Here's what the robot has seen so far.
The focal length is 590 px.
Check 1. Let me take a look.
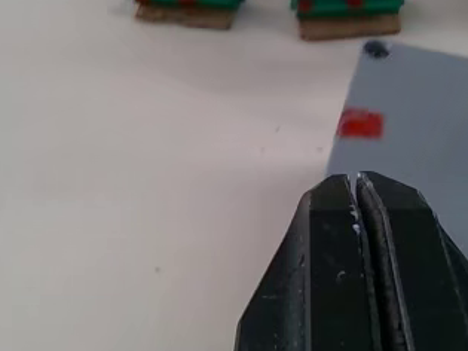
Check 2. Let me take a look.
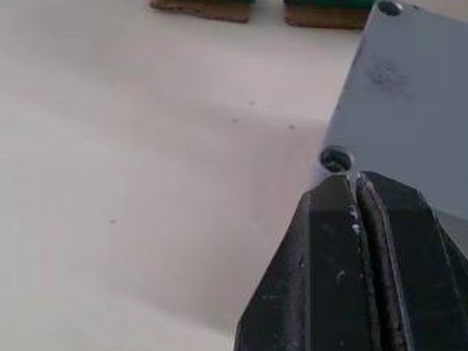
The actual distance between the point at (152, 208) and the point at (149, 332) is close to 41 millimeters.
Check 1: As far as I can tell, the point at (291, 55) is 233 millimeters from the camera.
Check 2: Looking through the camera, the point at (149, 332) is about 171 millimeters away.
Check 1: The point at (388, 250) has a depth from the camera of 69 millimeters.
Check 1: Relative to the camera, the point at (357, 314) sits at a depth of 63 millimeters.
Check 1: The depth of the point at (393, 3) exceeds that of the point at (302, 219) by 152 millimeters.
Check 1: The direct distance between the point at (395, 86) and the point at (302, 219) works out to 86 millimeters.
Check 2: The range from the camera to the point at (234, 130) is 216 millimeters.
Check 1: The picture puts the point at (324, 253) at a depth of 70 millimeters.
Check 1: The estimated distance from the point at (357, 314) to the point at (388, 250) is 10 millimeters.
